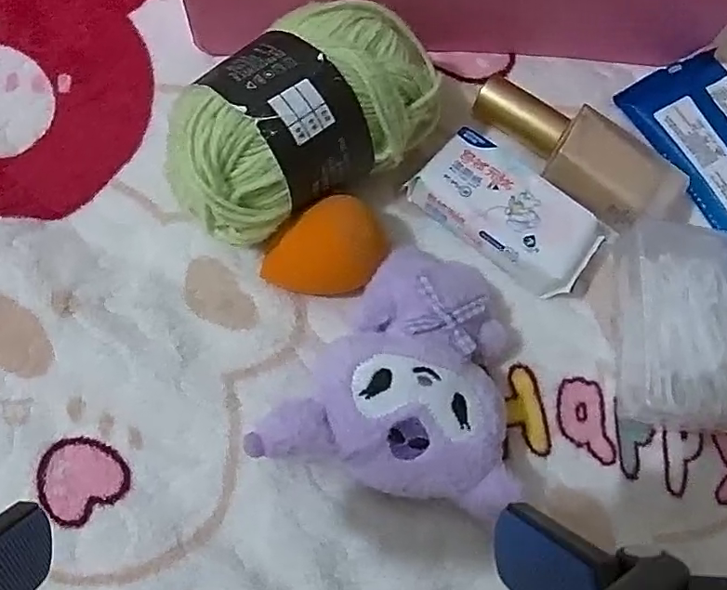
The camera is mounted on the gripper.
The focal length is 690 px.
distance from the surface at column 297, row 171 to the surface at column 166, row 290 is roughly 81 millimetres
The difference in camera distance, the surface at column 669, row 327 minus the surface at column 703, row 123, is -52 millimetres.
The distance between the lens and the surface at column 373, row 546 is 249 millimetres.
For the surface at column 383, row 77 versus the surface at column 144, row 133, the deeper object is the surface at column 144, row 133.
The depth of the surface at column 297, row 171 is 245 millimetres.
